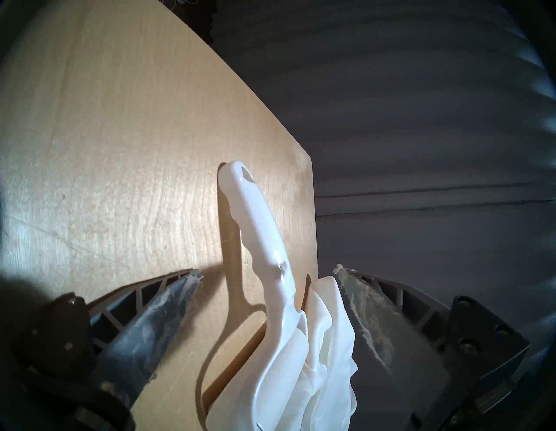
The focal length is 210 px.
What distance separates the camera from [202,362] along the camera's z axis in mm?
120

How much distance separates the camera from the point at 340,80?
95.4cm

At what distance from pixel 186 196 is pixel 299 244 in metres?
0.238

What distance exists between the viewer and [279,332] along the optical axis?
0.128 meters

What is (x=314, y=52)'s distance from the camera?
99.9 cm

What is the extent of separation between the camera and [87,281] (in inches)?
2.67

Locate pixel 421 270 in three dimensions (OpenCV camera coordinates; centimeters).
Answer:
(63.7, 24.4, 84.9)

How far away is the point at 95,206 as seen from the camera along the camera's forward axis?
0.074 m

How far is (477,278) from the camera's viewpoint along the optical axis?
2.473 feet

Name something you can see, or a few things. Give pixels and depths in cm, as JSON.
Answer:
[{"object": "roller", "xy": [264, 250], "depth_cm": 13.5}]

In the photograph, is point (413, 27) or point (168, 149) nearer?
point (168, 149)

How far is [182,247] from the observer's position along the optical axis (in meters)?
0.116

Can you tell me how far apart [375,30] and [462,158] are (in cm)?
76.0

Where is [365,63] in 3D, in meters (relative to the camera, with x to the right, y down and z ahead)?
(0.435, -0.722, 0.911)

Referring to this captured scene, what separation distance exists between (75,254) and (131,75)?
84mm

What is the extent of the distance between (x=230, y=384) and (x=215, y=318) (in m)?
0.041

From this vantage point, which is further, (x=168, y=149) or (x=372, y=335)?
(x=168, y=149)

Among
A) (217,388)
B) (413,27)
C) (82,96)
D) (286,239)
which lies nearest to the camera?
(82,96)
